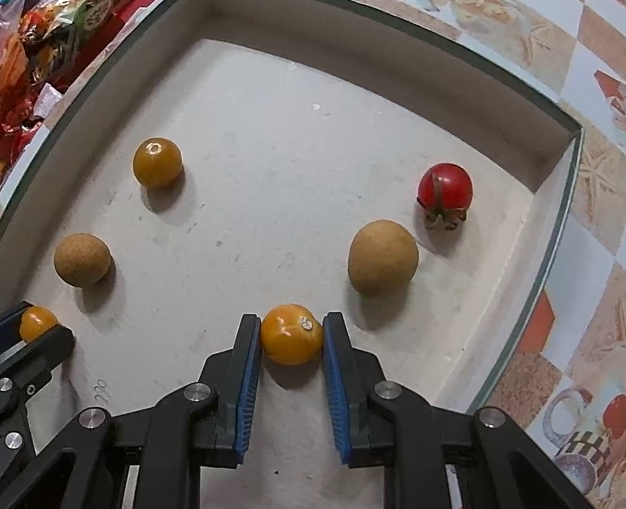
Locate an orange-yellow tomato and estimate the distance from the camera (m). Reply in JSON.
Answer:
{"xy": [292, 333], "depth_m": 0.113}

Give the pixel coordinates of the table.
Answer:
(609, 123)

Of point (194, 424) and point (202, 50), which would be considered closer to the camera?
point (194, 424)

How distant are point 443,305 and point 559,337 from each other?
6.3cm

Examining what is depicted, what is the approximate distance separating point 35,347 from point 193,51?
0.174 m

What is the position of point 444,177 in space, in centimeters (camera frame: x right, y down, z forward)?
(4.9, -2.8, 12.0)

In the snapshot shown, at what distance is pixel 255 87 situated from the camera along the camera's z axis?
0.510 ft

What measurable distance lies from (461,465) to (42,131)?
27.7 centimetres

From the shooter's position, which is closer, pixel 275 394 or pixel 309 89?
pixel 275 394

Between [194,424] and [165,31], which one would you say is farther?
[165,31]

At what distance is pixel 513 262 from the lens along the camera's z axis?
128mm

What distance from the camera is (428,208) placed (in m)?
0.126

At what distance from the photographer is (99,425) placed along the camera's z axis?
58 mm

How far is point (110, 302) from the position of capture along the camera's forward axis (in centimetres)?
14.0

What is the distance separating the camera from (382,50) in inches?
5.54

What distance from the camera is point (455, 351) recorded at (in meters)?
0.128

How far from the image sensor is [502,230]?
135mm

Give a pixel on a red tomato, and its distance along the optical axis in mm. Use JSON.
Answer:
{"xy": [443, 186], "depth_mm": 120}

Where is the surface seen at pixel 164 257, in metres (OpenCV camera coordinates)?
(-0.064, 0.002, 0.142)

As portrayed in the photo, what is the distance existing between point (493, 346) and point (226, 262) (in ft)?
0.352
